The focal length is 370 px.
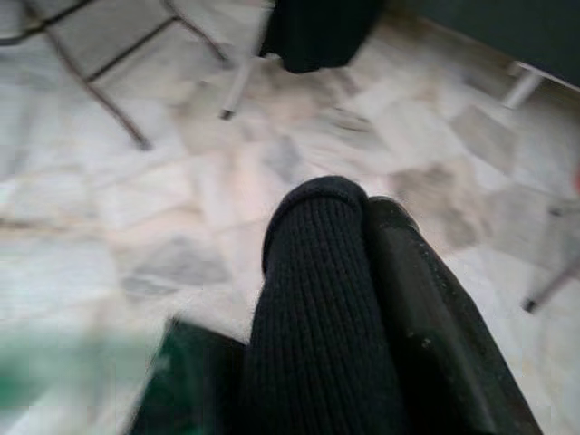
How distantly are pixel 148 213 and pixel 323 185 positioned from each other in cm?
99.5

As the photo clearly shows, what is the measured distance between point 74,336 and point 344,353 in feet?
3.19

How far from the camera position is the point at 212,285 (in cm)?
93.8

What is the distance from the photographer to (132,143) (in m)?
1.10

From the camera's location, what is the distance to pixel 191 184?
41.79 inches

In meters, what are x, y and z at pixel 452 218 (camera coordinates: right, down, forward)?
(0.517, 0.013, 1.172)

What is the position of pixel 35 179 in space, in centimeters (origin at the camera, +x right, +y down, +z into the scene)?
(-68.5, -9.4, 98.6)

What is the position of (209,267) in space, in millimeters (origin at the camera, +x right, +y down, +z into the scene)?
(-209, 138, 956)

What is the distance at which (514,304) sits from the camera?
1.05m

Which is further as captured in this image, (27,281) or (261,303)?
(27,281)

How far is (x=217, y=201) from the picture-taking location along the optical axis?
1.05 m

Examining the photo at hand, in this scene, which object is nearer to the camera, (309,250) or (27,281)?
(309,250)

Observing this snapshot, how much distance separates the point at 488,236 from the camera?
1.16 m

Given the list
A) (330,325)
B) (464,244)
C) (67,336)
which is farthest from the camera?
(464,244)

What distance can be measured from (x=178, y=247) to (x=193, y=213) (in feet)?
0.35

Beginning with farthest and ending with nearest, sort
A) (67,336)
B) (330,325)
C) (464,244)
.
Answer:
(464,244) → (67,336) → (330,325)

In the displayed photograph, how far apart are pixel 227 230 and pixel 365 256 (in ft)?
3.16

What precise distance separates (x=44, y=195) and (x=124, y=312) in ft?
1.29

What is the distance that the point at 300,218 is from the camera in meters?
0.07

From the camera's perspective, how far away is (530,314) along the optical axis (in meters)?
1.04

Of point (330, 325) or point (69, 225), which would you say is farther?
point (69, 225)

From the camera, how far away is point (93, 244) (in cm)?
93.5

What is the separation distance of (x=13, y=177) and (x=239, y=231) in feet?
2.03
